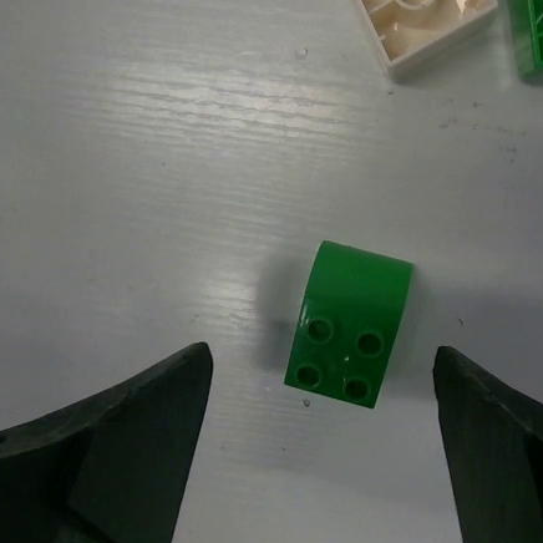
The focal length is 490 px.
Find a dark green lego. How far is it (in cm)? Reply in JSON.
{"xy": [349, 326], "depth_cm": 15.2}
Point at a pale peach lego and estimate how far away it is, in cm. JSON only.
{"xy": [426, 31], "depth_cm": 12.9}
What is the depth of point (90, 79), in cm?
15.9
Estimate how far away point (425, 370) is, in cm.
17.3
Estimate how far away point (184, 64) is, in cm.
15.4
